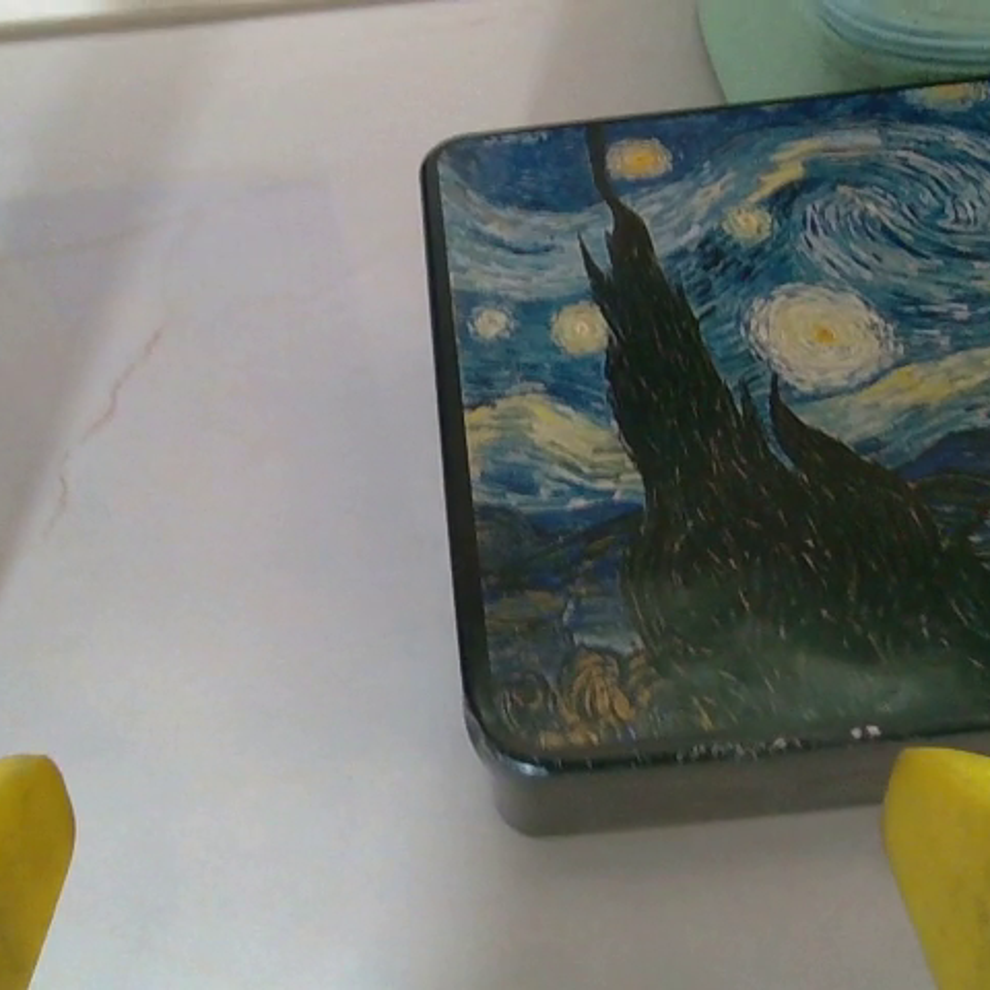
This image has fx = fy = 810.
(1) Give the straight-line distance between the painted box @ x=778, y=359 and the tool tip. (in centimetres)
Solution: Approximately 12.8cm.
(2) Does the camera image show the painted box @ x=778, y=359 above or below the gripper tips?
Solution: Above.
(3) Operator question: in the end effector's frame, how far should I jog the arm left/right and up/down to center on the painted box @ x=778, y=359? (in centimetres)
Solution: Right: 6.8cm, then up: 2.1cm.
